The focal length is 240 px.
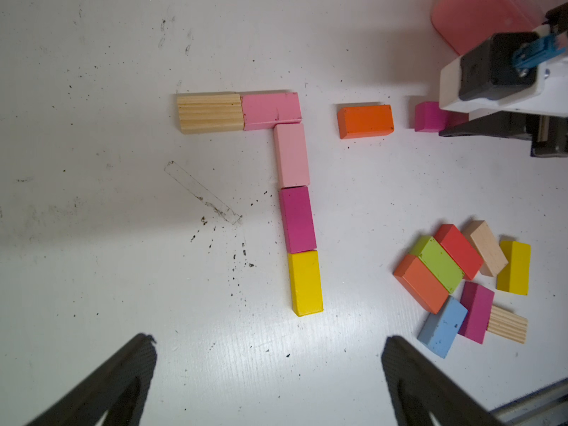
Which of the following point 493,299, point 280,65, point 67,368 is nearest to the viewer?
point 67,368

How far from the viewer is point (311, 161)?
0.863ft

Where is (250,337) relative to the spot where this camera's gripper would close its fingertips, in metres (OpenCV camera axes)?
(-0.028, 0.065, 0.138)

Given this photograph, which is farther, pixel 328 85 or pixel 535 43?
pixel 328 85

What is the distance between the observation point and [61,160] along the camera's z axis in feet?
0.652

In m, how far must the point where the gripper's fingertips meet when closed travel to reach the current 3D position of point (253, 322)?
0.152

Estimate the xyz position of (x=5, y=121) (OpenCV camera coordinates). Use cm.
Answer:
(-23.9, -7.3, 18.9)

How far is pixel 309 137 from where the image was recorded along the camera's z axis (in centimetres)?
26.4

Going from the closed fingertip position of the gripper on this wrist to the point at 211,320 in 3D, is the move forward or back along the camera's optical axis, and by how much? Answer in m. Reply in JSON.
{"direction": "forward", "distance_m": 0.129}

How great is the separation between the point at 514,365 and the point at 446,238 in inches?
7.43

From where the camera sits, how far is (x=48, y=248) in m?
0.192

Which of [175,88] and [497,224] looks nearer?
[175,88]

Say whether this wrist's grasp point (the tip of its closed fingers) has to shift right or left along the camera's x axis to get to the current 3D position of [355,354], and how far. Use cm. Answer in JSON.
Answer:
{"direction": "right", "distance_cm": 8.2}

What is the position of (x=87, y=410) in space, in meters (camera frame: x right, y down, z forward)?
(-0.051, 0.048, 0.059)

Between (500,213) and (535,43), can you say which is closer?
(535,43)

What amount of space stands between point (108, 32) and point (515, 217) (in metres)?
0.515

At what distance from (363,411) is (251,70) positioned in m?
0.360

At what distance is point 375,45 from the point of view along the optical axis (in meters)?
0.294

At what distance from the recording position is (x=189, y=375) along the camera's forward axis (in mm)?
216

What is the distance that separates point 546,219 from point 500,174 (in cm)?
9.4

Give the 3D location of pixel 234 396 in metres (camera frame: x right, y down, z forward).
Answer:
(-0.049, 0.165, 0.226)

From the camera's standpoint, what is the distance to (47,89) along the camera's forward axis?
0.199 m

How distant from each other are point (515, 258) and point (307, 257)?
0.270m

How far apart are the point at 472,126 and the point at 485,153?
0.255 ft

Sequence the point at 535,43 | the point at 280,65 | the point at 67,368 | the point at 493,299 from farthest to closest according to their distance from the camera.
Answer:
the point at 493,299
the point at 280,65
the point at 67,368
the point at 535,43

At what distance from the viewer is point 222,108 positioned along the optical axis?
0.739ft

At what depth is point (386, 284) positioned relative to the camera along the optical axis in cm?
27.7
